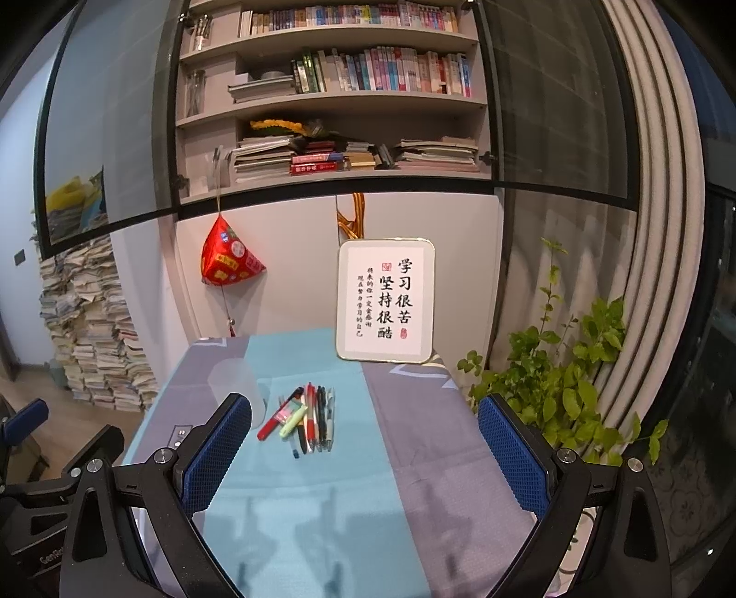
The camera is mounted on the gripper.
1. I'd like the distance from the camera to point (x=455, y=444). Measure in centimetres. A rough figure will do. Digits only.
36
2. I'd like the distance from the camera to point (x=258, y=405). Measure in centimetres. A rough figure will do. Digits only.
41
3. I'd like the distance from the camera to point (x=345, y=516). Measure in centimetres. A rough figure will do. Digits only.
27
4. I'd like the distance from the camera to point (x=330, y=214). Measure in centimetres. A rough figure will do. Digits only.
78
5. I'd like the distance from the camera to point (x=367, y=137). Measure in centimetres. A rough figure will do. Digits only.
91
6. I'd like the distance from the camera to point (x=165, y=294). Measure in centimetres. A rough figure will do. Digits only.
74
